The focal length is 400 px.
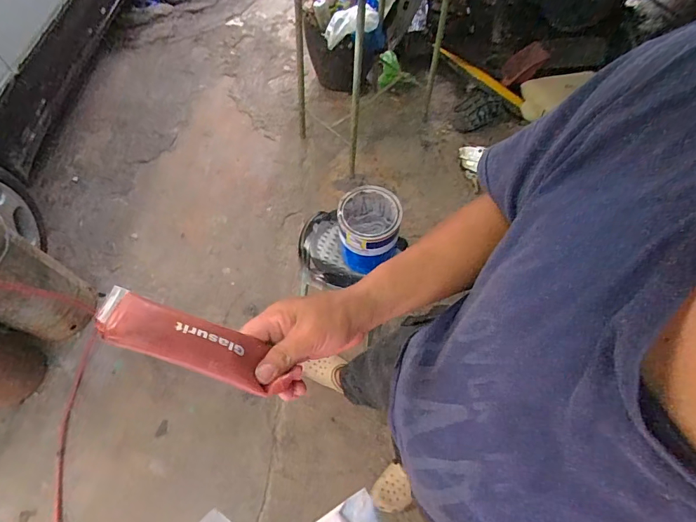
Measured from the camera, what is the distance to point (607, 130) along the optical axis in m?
0.256

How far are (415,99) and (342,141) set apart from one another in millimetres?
584

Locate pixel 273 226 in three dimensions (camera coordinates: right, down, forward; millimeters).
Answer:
(-323, -148, 1762)

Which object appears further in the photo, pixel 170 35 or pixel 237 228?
pixel 170 35

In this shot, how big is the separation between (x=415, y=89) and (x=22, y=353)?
2.038m

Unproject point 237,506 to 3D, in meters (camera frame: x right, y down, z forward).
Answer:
(-0.340, 0.757, 1.245)

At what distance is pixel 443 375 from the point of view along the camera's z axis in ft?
1.289

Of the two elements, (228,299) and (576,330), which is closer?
(576,330)

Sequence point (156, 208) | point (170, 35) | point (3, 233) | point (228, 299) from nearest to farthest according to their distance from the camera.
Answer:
point (3, 233), point (228, 299), point (156, 208), point (170, 35)

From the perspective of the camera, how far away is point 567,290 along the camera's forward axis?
0.271 m

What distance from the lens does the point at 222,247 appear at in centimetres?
168.0

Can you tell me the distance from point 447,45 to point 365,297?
7.506 ft

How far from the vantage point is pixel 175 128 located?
2.015 meters

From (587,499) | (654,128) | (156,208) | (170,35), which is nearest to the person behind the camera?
(654,128)

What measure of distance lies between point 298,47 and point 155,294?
1.355m

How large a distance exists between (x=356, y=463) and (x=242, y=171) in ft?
4.288

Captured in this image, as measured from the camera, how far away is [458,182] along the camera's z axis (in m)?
1.855

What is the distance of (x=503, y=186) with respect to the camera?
406 mm

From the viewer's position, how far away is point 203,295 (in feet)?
5.204

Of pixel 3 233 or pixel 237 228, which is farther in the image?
pixel 237 228

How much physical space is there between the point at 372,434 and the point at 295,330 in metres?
1.146

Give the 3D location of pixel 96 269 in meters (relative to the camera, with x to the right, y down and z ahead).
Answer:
(-1.018, 0.035, 1.636)

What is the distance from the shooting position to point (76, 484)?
127.3 centimetres
